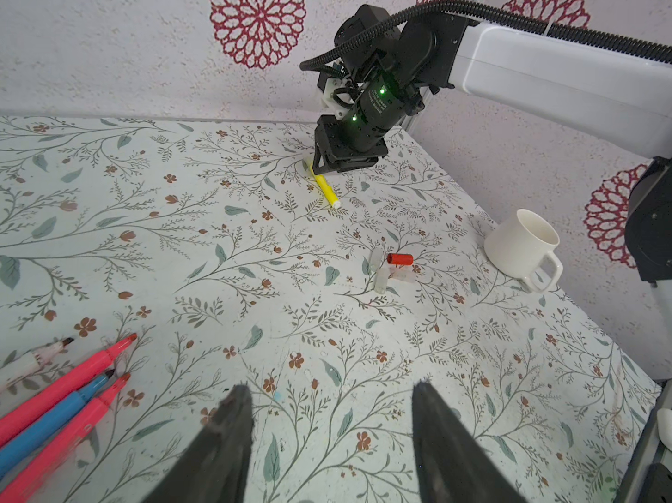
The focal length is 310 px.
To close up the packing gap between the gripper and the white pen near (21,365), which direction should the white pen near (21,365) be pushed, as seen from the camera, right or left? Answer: right
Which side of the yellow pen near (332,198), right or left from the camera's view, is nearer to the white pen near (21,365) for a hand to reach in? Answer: left
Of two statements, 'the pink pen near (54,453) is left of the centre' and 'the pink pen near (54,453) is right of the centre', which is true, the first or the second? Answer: the first
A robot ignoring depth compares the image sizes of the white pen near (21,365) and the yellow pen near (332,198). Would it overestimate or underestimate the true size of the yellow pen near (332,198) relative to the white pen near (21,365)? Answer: underestimate
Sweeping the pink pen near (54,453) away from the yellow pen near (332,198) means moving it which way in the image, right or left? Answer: left
